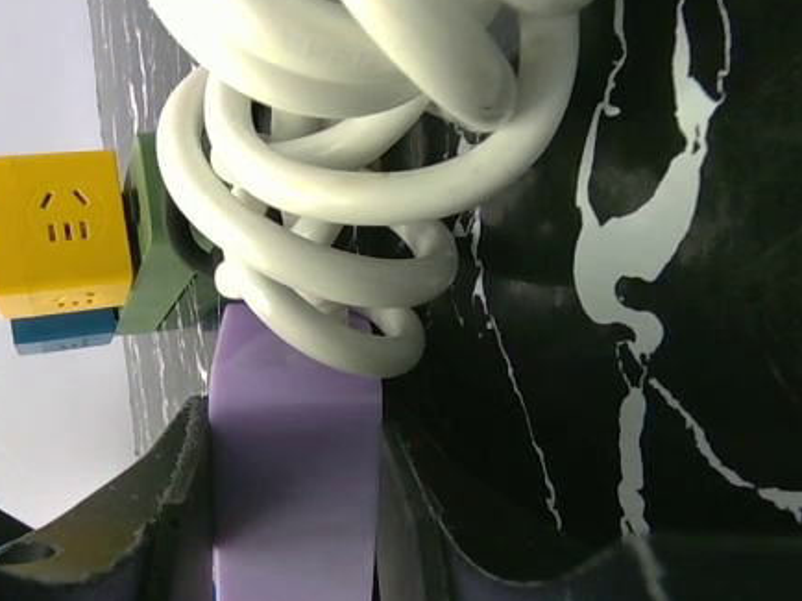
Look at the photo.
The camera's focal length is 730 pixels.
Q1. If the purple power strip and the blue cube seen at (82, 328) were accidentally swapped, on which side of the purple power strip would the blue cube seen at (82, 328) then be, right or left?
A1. Right.

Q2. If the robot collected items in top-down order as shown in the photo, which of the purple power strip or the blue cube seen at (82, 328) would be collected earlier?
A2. The blue cube.

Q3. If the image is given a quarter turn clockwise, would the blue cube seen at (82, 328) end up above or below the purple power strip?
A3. Above.

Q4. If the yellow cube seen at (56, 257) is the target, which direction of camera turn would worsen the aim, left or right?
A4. Right.

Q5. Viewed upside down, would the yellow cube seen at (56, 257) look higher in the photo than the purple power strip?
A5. No.

